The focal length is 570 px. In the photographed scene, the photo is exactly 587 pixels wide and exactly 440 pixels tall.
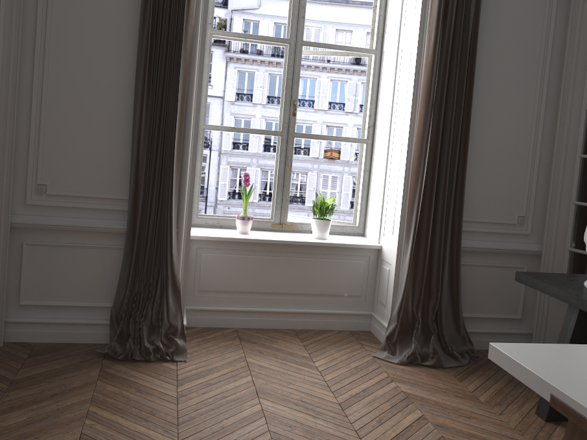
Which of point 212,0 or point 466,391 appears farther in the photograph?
point 212,0

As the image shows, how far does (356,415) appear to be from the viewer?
124 inches

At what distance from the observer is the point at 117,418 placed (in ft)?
9.43

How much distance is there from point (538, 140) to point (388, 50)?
1.33 meters

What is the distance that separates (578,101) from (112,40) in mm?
3238

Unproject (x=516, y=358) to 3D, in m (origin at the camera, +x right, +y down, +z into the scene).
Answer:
(0.77, 0.48, 2.03)

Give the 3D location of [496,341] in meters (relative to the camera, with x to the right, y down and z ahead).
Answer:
(1.53, 0.91, 4.42)

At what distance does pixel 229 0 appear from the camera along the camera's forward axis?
703 centimetres

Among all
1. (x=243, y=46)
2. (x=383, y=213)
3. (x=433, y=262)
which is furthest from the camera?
(x=243, y=46)

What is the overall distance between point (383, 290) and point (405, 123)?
1.26 metres

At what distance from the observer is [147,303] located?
3698mm

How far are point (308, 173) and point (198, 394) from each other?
15.3 feet

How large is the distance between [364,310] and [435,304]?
0.67 m

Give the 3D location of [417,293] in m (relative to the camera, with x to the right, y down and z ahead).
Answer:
(0.87, 0.51, 4.08)

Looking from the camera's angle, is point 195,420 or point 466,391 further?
point 466,391

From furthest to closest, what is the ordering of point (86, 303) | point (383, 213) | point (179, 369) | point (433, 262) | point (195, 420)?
point (383, 213)
point (433, 262)
point (86, 303)
point (179, 369)
point (195, 420)

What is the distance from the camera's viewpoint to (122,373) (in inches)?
133

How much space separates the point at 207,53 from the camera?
14.2ft

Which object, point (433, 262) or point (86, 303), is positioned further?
point (433, 262)

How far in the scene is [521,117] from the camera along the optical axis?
423 centimetres

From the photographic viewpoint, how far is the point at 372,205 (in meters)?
4.66

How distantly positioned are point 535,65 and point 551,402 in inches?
121

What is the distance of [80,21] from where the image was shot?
3.50 metres
